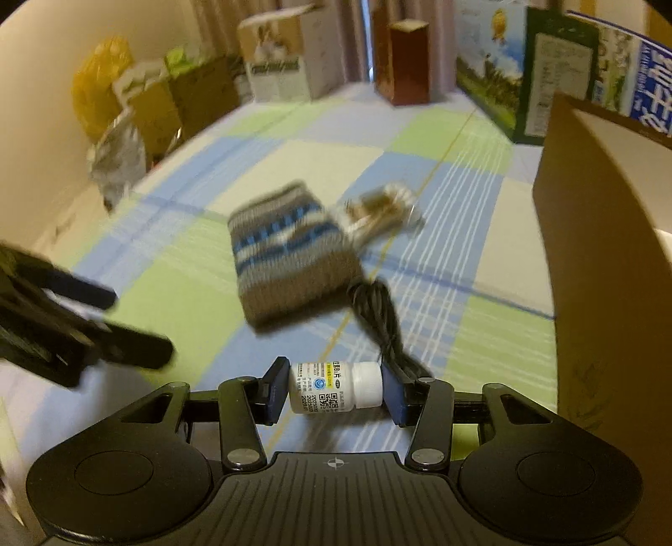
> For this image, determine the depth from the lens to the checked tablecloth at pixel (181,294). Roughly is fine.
Its depth is about 253 millimeters.
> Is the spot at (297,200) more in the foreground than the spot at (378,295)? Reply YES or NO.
NO.
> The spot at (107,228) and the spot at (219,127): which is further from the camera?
The spot at (219,127) is deeper.
